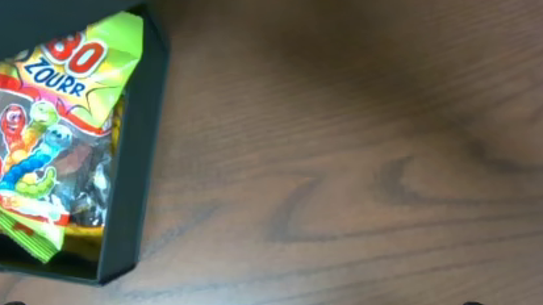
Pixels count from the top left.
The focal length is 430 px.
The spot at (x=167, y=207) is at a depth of 33.5 centimetres.
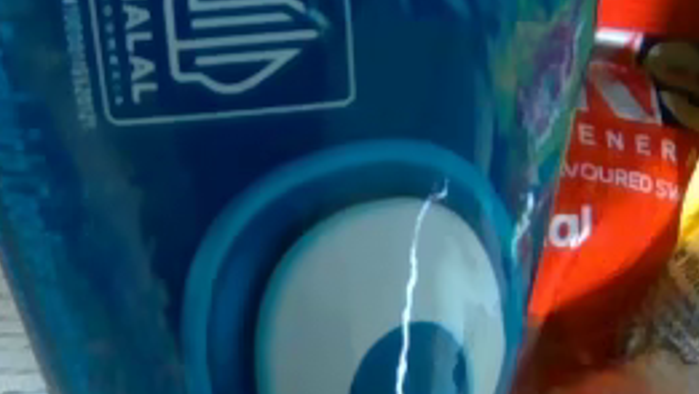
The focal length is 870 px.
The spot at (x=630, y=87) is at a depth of 14.5 centimetres.
